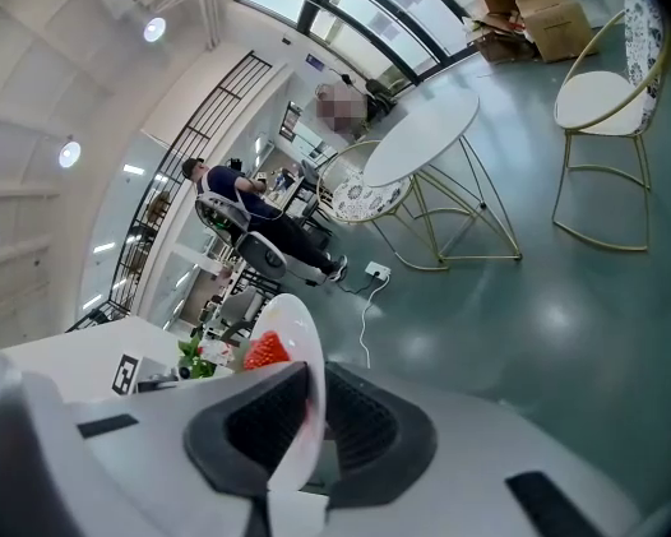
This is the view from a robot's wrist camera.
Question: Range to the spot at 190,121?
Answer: About 329.7 centimeters.

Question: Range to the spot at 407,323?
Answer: About 103.0 centimeters.

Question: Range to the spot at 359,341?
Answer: About 123.4 centimeters.

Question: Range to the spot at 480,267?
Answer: About 84.1 centimeters.

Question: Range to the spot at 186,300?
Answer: About 439.5 centimeters.

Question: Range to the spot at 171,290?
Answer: About 415.0 centimeters.

